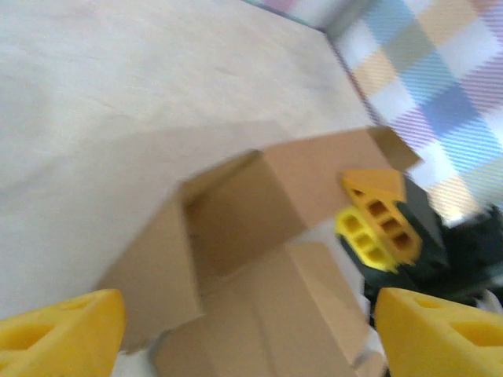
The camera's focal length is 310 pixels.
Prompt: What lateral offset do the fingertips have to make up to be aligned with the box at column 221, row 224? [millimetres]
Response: 15 mm to the left

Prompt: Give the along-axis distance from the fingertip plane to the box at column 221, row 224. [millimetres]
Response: ~75 mm

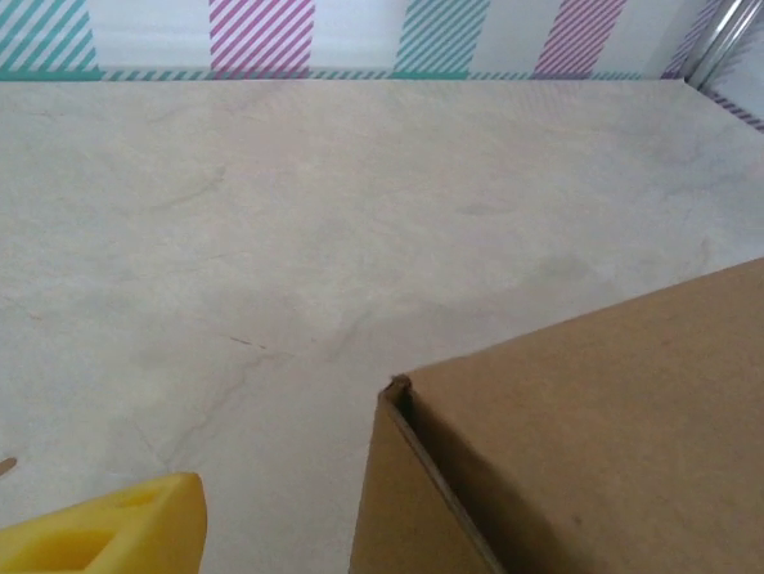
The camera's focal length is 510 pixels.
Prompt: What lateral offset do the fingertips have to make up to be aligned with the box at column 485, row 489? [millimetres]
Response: 18 mm to the right

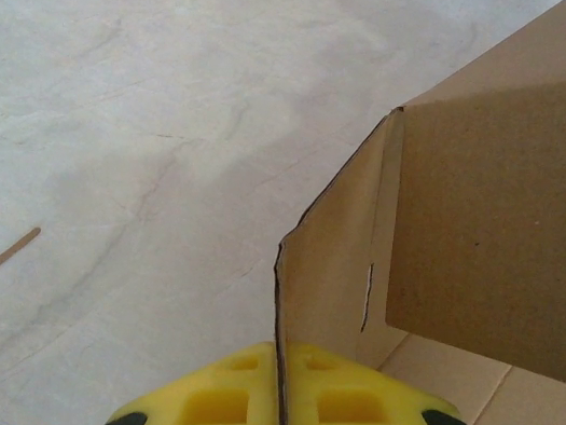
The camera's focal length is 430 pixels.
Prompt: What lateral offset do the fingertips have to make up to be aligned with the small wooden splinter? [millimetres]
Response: 142 mm to the left

